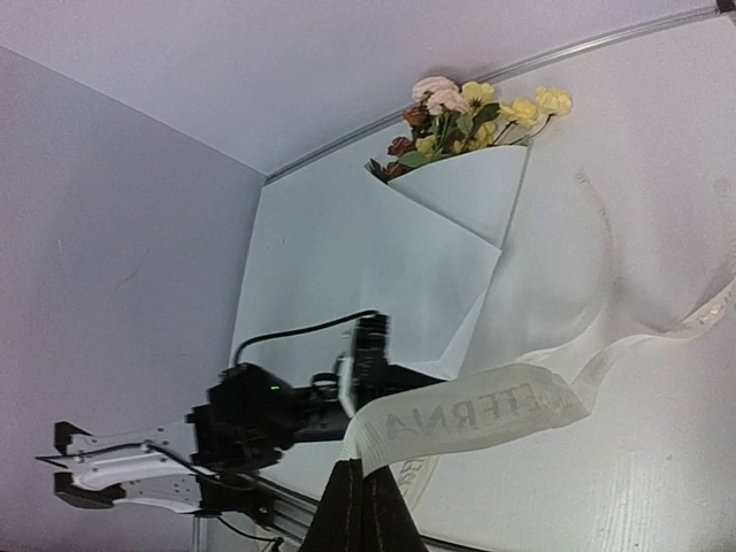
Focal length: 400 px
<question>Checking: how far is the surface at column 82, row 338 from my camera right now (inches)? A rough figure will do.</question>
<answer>Roughly 27 in</answer>
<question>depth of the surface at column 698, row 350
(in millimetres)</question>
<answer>Roughly 305 mm</answer>
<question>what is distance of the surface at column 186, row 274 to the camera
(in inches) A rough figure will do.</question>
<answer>Roughly 35 in</answer>
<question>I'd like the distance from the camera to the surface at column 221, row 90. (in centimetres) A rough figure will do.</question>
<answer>Roughly 75 cm</answer>
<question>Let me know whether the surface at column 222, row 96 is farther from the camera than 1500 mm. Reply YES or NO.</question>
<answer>NO</answer>
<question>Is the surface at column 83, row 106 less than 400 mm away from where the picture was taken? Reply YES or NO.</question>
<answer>NO</answer>
